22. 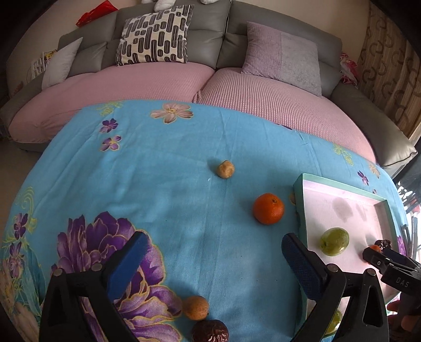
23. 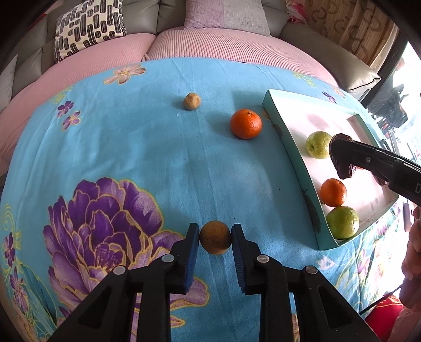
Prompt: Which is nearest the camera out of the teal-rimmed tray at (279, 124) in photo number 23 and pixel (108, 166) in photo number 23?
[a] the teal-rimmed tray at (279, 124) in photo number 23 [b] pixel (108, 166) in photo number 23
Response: [b]

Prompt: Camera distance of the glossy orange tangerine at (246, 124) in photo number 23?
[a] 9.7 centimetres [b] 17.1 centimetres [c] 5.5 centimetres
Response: [b]

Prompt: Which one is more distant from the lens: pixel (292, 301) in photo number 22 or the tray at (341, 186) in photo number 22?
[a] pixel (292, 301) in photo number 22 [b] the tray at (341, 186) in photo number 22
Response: [b]

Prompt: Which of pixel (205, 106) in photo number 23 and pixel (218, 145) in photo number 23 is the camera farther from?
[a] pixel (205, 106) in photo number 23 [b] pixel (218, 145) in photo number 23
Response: [a]

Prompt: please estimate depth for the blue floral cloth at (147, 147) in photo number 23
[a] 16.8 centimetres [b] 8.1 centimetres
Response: [a]

